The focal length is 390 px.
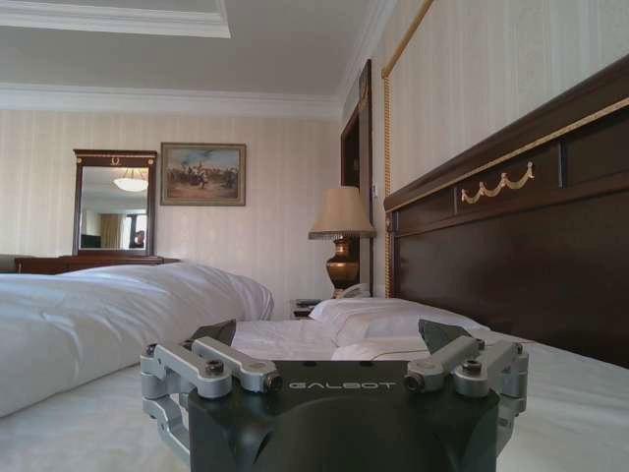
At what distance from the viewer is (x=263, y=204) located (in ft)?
12.025

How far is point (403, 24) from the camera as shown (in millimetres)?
1964

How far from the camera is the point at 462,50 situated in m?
1.336

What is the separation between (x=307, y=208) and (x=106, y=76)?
2.109 metres

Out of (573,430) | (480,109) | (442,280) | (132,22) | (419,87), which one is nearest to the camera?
(573,430)

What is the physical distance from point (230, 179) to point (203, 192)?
0.902 feet

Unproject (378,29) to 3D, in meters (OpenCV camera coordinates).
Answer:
(0.438, -1.341, 2.456)

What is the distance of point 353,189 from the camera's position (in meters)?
2.428

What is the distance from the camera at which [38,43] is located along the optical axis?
283.1cm

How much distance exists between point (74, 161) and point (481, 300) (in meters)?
3.696

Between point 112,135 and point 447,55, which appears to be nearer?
point 447,55

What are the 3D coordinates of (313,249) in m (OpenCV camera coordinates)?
(0.024, 0.105, 3.675)

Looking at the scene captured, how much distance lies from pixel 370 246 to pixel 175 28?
2.064 metres

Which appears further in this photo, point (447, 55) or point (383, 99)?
point (383, 99)

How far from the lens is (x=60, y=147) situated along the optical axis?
3.516 metres

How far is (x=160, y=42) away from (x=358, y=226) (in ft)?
6.674

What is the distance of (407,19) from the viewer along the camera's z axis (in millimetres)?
1912

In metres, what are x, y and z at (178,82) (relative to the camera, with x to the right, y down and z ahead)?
(-1.184, -1.399, 3.434)

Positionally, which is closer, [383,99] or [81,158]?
[383,99]

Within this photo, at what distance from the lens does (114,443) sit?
559mm

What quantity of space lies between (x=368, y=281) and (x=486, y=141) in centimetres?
164.6

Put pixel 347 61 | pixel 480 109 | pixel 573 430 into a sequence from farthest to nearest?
pixel 347 61
pixel 480 109
pixel 573 430

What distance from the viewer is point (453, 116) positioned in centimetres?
139.6
